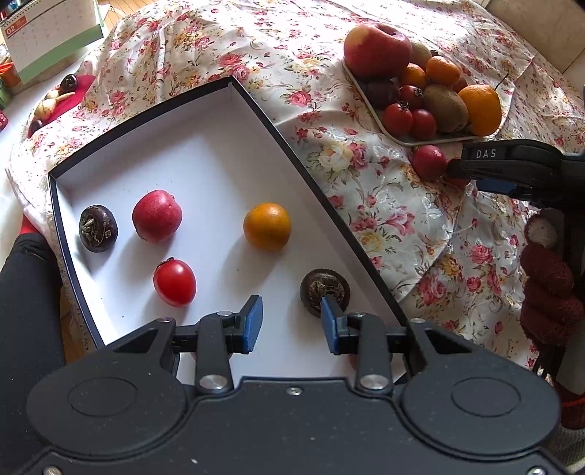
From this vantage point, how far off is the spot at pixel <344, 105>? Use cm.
about 24.6 centimeters
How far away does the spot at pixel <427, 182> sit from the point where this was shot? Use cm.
about 24.8 centimeters
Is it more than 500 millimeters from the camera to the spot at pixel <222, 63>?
no
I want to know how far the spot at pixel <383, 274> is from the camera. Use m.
about 0.222 meters
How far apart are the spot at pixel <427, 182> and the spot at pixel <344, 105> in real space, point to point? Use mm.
about 113 millimeters
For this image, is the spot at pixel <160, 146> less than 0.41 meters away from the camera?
yes
